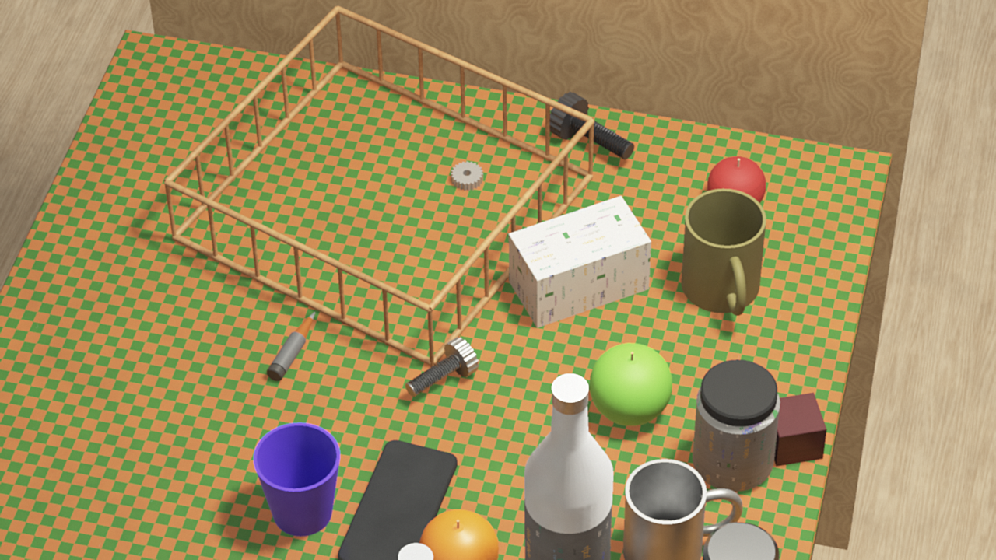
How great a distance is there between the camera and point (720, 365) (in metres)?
2.52

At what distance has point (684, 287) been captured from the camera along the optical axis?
8.918ft

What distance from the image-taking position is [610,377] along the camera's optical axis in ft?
8.43

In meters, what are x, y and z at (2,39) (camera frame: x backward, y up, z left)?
(-4.186, 0.368, 0.758)

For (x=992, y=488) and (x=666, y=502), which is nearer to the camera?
(x=666, y=502)

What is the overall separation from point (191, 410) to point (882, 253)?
2.912 ft

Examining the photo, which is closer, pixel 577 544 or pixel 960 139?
pixel 577 544

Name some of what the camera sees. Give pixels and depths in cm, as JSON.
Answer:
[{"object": "gear", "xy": [467, 176], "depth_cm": 282.1}, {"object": "bottle", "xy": [568, 484], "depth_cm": 230.9}]

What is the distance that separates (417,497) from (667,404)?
0.26 metres

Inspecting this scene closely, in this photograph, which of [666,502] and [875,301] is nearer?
[666,502]

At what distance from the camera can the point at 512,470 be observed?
8.466 feet

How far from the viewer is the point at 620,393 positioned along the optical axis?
2564 millimetres

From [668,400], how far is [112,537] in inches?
21.09

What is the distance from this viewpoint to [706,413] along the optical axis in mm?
2501

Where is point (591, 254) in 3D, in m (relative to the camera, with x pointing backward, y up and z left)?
(-2.663, 0.025, -0.091)

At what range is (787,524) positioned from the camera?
2535 mm

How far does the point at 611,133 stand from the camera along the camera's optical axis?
9.284 feet

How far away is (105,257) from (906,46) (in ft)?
2.82
